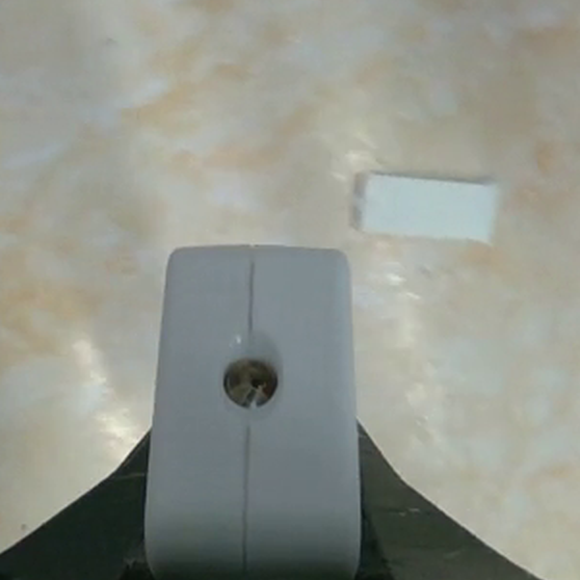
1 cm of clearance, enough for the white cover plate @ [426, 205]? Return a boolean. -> false
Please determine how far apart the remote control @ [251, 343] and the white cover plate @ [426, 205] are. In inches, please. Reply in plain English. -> The distance of the remote control @ [251, 343] from the white cover plate @ [426, 205] is about 11.0 in.
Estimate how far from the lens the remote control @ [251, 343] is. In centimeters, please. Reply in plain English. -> In this image, the depth of the remote control @ [251, 343] is roughly 8.5 cm.
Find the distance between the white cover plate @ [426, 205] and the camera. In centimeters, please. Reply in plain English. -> In camera coordinates, the white cover plate @ [426, 205] has a depth of 34.9 cm.
